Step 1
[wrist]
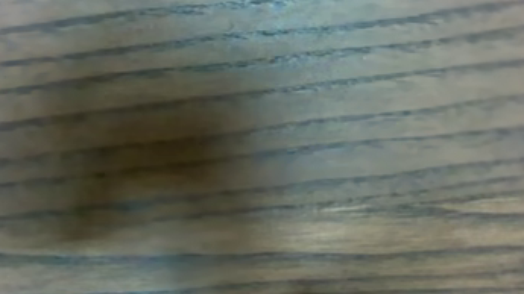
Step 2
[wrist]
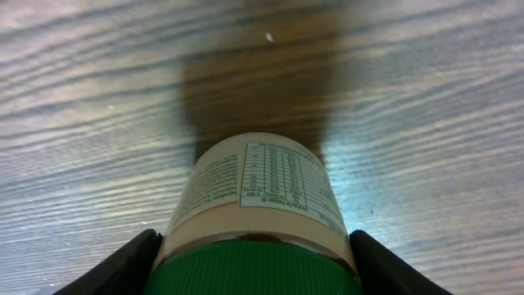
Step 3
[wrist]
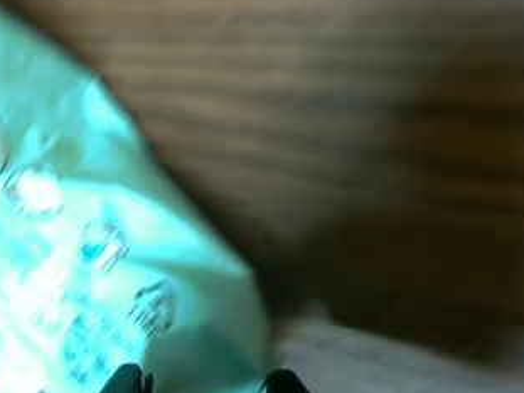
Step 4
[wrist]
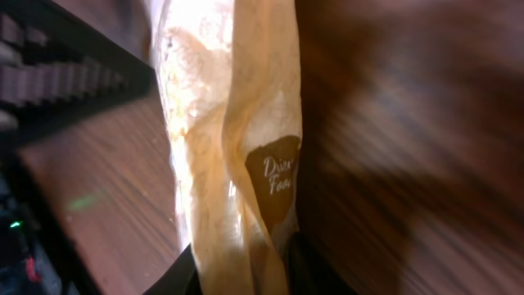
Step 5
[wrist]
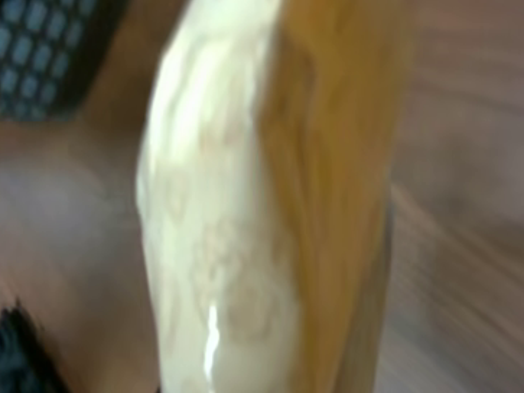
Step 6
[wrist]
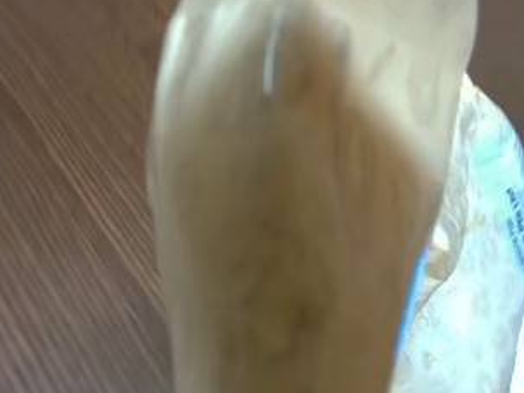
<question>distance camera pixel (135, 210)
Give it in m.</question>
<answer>About 0.308 m from the camera.</answer>
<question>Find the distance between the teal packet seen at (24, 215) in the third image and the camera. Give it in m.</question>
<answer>About 0.101 m from the camera.</answer>
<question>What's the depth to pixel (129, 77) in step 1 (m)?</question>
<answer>The camera is 0.118 m from pixel (129, 77) in step 1.</answer>
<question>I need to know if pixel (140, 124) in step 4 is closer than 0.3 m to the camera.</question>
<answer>yep</answer>
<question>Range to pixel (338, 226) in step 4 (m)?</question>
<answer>I'd say 0.117 m.</answer>
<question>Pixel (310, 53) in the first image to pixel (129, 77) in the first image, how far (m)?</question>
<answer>My estimate is 0.044 m.</answer>
